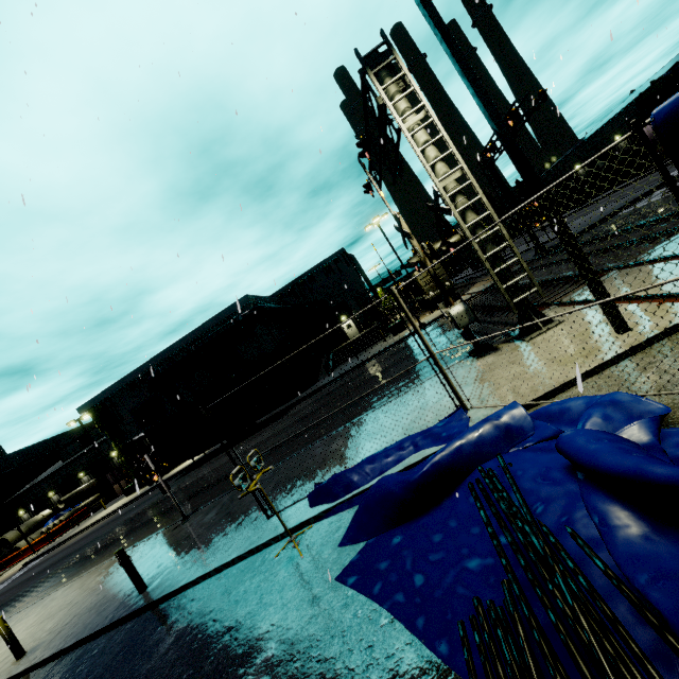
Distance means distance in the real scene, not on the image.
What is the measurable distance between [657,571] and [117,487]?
195 ft

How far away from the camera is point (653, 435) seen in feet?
12.5

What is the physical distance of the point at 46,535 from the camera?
39.0 meters

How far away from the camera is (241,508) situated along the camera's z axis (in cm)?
998

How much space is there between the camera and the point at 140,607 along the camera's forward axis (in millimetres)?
7566

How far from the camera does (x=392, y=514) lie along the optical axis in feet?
17.0

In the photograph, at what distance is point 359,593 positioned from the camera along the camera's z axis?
14.4ft

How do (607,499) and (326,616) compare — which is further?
(326,616)

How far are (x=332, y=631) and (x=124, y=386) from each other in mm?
38062

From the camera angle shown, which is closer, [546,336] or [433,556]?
[433,556]

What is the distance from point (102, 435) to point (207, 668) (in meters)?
57.2

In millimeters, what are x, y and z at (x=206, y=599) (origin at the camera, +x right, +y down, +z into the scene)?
(-2552, 4993, 6508)

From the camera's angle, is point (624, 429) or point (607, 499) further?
point (624, 429)

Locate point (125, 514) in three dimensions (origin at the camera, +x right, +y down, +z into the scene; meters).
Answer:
(-16.57, 13.53, 26.31)

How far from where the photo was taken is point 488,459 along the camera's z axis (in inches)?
204

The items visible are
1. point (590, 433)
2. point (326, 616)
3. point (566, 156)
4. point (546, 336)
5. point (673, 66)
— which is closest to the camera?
point (590, 433)

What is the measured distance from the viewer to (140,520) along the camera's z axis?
64.8 feet

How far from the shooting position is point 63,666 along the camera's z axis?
24.2 ft

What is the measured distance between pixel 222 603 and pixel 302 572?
184 centimetres

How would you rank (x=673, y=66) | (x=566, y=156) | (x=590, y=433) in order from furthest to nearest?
1. (x=566, y=156)
2. (x=673, y=66)
3. (x=590, y=433)

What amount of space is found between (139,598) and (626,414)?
10.6 m

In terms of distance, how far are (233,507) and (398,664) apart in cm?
847

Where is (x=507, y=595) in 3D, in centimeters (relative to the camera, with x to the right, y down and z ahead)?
(148, 226, 300)
